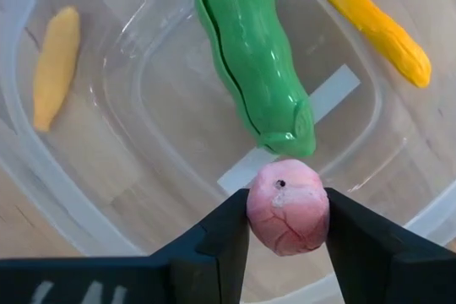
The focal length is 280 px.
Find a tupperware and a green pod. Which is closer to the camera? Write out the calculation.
Tupperware: at (145, 154), depth ~ 14.5 cm
Green pod: at (251, 47), depth ~ 10.3 cm
Compare the depths: 10.3 < 14.5
Answer: green pod
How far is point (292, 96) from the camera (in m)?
0.108
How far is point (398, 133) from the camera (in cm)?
14.1
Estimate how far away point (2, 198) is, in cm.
15.1
